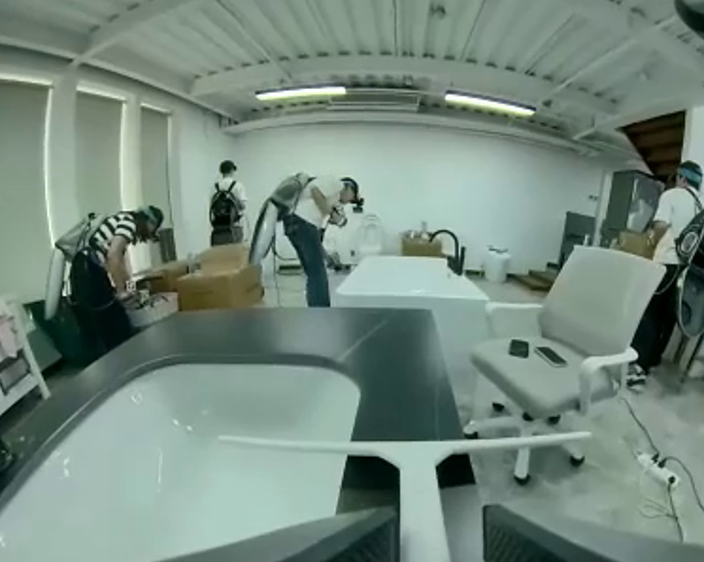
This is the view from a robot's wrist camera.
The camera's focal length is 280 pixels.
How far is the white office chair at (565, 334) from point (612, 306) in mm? 261 mm
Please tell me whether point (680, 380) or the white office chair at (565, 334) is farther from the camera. point (680, 380)
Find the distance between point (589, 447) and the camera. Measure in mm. 834 mm
